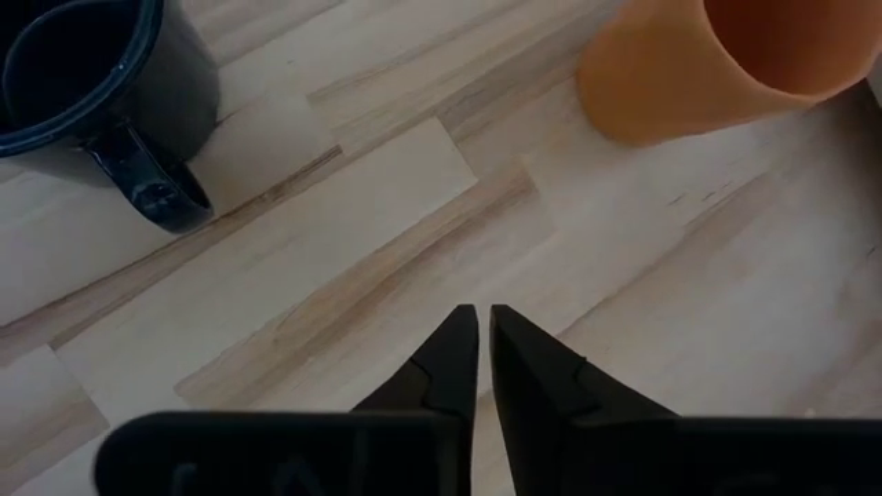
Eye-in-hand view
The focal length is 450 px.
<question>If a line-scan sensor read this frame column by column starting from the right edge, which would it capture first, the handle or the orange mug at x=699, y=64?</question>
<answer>the orange mug</answer>
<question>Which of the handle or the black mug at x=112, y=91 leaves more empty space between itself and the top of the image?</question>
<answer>the handle</answer>
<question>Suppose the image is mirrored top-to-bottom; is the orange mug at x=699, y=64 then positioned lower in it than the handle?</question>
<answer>yes</answer>
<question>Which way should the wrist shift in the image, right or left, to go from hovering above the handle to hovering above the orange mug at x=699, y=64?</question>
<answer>right</answer>
